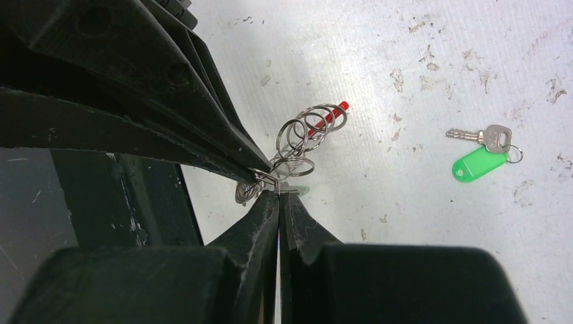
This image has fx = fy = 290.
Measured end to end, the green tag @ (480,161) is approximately 40 mm.
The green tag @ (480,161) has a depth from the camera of 259 mm.
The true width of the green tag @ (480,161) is 23 mm.
